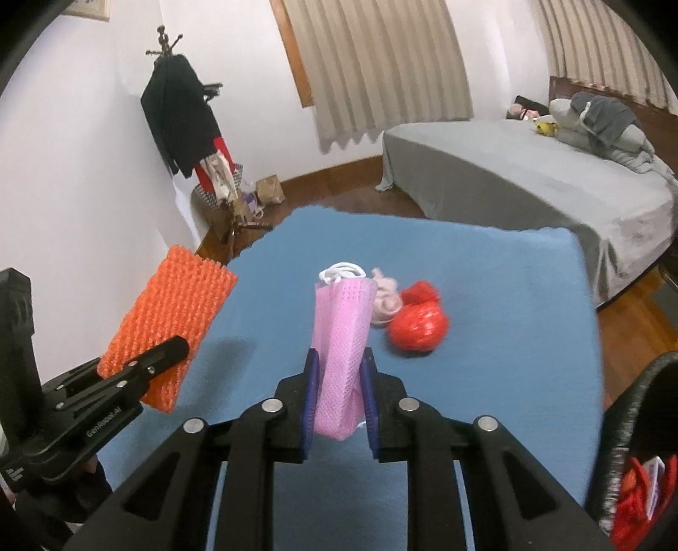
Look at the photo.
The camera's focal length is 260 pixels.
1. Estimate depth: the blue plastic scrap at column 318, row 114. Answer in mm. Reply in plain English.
This image doesn't seem to have a blue plastic scrap in it.
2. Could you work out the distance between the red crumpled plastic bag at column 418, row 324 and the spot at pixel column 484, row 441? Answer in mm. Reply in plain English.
The 3D distance between the red crumpled plastic bag at column 418, row 324 and the spot at pixel column 484, row 441 comes to 167 mm.
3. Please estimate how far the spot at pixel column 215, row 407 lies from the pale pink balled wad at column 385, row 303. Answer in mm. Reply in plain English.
Measured in 3D, the distance from the spot at pixel column 215, row 407 to the pale pink balled wad at column 385, row 303 is 215 mm.
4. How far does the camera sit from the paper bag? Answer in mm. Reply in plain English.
The paper bag appears at a camera distance of 2122 mm.
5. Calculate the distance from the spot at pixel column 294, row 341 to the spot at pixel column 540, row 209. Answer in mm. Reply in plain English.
Measured point to point, the spot at pixel column 294, row 341 and the spot at pixel column 540, row 209 are 729 mm apart.
